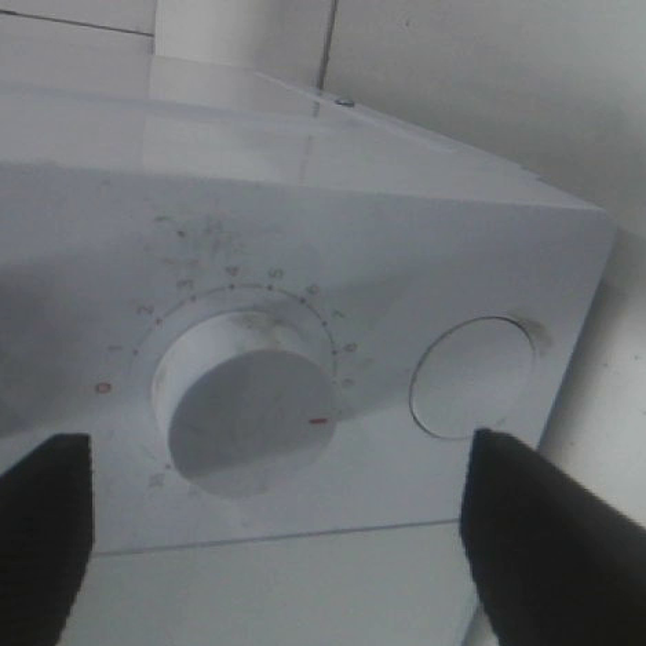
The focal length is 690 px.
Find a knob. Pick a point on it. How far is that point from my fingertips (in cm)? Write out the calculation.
Where the fingertips would meet: pixel (276, 481), depth ≈ 12.0 cm
Knob: pixel (243, 393), depth ≈ 14.0 cm
Forward = object depth − fingertip depth = 14.0 − 12.0 = 2.0 cm
Right of the fingertips ≈ -0.7 cm
Down from the fingertips ≈ -1.3 cm
Total distance = √(forward² + right² + down²) = √(2.0² + (-0.7)² + (-1.3)²) = 2.5 cm
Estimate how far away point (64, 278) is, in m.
0.136
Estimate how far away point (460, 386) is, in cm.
17.9
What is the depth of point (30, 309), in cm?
13.7
